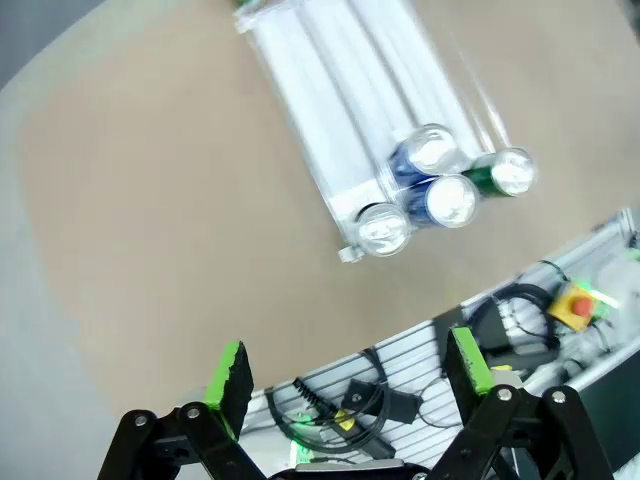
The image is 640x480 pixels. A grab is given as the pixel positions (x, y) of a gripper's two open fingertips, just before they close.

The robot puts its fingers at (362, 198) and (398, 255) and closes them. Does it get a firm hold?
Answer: Yes

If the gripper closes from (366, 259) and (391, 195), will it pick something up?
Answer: Yes

